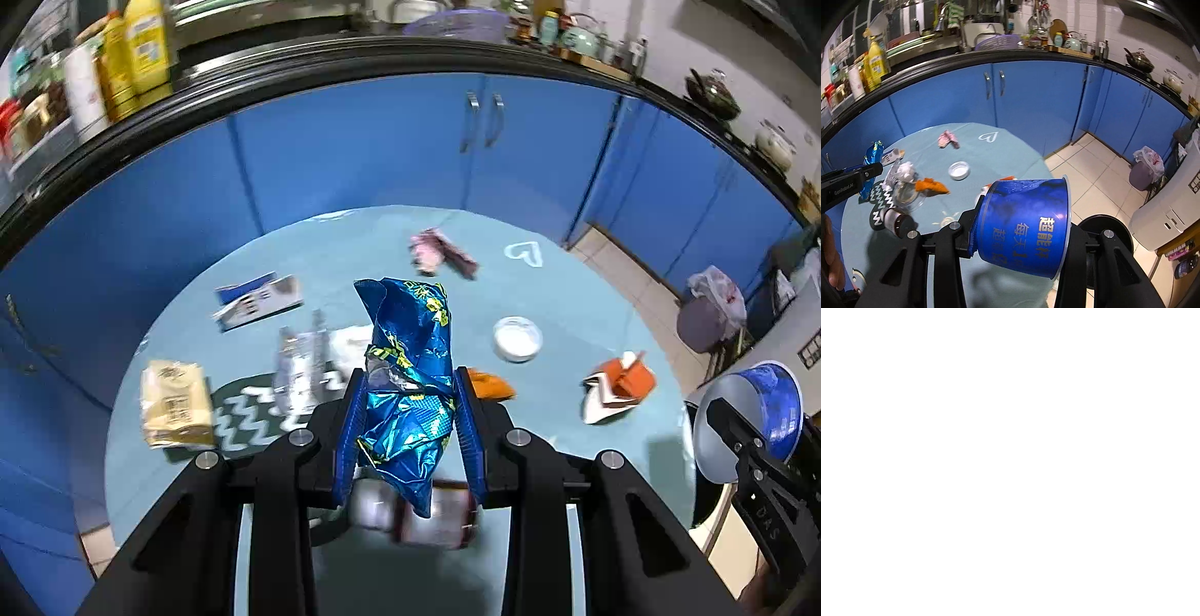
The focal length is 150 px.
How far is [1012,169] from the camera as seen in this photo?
284mm

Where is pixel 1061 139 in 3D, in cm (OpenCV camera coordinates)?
(40.9, -17.2, 111.4)

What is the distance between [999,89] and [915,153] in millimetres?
398

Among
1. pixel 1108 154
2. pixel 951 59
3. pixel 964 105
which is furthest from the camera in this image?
pixel 1108 154

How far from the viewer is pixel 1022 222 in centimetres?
7.4

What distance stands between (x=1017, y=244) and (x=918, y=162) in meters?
0.327

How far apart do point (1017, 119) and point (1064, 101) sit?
387mm

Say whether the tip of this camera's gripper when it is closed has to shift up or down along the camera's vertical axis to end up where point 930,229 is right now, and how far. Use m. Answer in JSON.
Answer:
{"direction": "down", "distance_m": 0.075}

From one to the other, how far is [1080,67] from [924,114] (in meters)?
0.918

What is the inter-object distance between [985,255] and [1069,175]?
3.476 ft

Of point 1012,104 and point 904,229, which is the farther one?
point 1012,104

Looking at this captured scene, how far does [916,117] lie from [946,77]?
0.164 meters

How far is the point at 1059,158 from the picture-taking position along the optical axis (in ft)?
3.791

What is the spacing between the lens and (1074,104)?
0.936 meters

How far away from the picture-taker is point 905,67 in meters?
0.571

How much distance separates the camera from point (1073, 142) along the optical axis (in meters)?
1.294

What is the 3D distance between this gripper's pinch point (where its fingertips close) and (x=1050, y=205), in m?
0.058

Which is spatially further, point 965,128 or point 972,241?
point 965,128

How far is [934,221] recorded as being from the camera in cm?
20.3

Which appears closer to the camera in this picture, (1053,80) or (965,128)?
(965,128)

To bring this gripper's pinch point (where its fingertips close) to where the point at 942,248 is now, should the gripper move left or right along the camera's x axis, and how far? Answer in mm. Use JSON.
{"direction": "left", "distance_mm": 35}

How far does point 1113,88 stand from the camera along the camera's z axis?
922 millimetres

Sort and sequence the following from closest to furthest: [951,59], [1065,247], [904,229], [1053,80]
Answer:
[1065,247] < [904,229] < [951,59] < [1053,80]

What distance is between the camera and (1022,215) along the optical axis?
0.076 meters

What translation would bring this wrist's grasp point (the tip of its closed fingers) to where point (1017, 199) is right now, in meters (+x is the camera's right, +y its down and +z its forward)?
(0.003, -0.014, -0.045)

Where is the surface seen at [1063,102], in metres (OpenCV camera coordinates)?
(0.343, -0.376, 0.841)

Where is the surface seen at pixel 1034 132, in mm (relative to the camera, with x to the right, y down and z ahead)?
(142, -168, 846)
